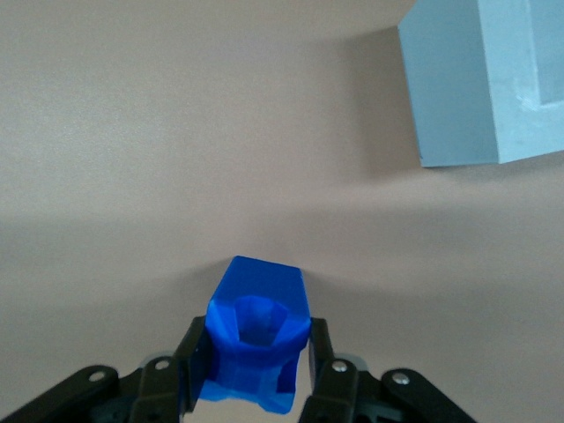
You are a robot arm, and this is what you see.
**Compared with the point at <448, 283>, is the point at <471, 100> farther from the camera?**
no

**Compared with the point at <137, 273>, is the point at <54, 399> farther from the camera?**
no

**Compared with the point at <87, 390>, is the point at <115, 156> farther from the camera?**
yes

